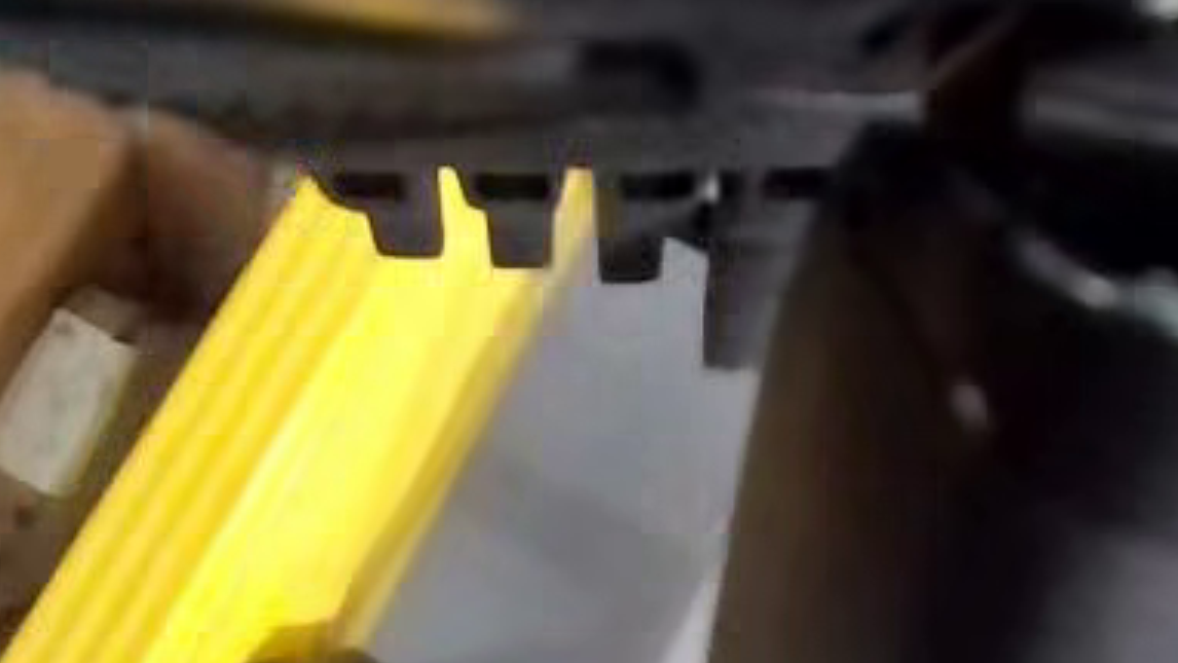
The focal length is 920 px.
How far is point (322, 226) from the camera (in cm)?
33.0
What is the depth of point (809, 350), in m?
0.06
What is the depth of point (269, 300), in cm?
32.6
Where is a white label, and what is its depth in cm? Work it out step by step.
Position in the image: (60, 402)
Endpoints: (15, 479), (103, 333)
Apparent span = √((103 - 15)² + (479 - 333)²) = 170 px
Real span ≈ 9.3 cm
Distance = focal length × real span / apparent span = 920 × 9.3 / 170 = 50.3 cm
